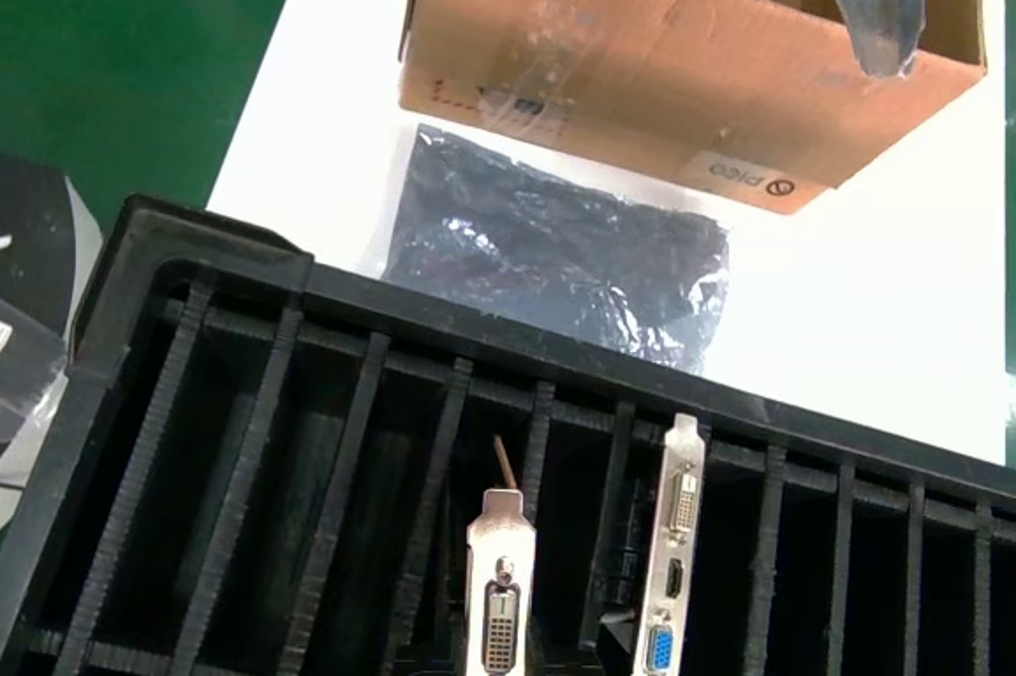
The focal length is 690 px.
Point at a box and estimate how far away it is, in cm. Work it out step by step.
Position in the image: (705, 73)
Endpoints: (402, 83), (972, 83)
Span in the image = 972 - 402 = 570 px
Physical span ≈ 32.9 cm
Depth = focal length × physical span / span in the image = 690 × 32.9 / 570 = 39.8 cm
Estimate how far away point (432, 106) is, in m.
0.474
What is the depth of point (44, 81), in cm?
112.2
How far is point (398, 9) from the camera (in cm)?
50.0
